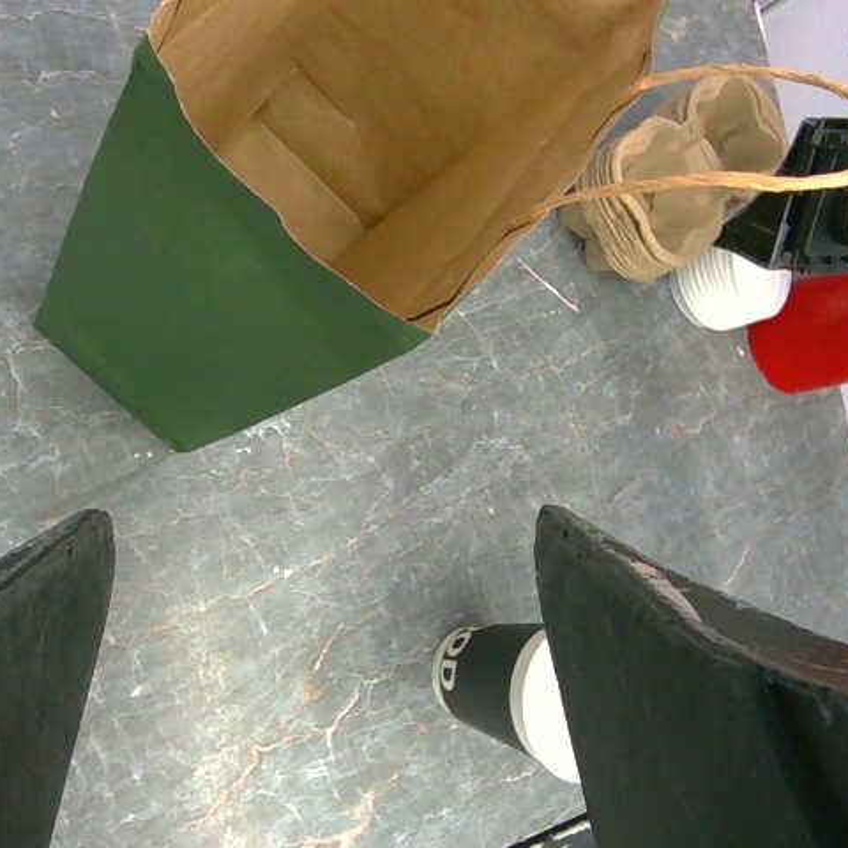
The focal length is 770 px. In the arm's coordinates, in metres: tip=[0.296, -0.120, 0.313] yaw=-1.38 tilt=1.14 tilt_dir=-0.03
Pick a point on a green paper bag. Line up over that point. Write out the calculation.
Green paper bag: pixel (341, 133)
Spot straight below the gripper: (82, 561)
Error right in the image ≈ 0.132 m
Error up in the image ≈ 0.264 m
Image right, in the arm's axes = (cos(yaw), sin(yaw)) = (cos(-1.38), sin(-1.38)) = (0.190, -0.982)
Image up, in the arm's axes = (-sin(yaw), cos(yaw)) = (0.982, 0.190)
Move = error right × image right + error up × image up = 0.132 × (0.190, -0.982) + 0.264 × (0.982, 0.190) = (0.284, -0.079) m
Target = tip + move = (0.296, -0.120) + (0.284, -0.079) = (0.580, -0.199) m
Length of the move = √(0.284² + (-0.079)²) = 0.295 m
Lined up before the move (within 0.02 m)? 0.295 ≥ 0.02, so no
